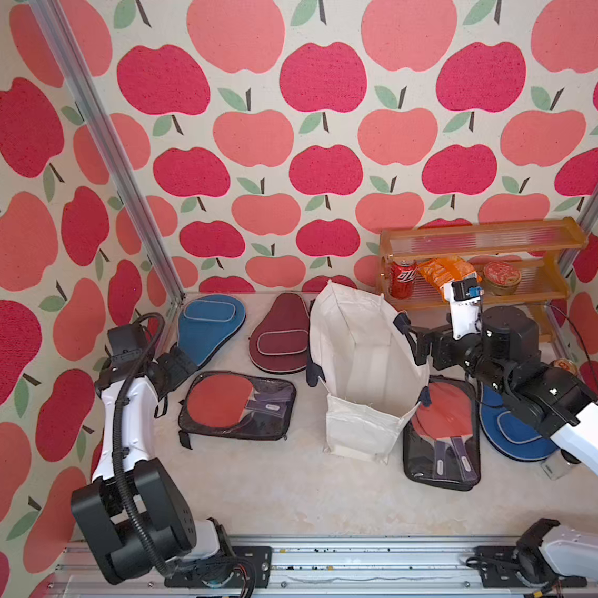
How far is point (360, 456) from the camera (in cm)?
89.3
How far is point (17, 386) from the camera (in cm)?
65.0
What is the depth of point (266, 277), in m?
1.23
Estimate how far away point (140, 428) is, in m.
0.49
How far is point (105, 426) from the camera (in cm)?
49.6
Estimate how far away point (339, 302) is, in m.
0.94
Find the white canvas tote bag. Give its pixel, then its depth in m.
(357, 357), 1.063 m
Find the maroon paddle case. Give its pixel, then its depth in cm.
(281, 334), 106.7 cm
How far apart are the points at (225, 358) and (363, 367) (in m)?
0.39
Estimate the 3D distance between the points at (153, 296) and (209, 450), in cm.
48.7
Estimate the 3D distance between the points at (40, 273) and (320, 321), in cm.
54.6
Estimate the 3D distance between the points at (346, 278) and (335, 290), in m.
0.32
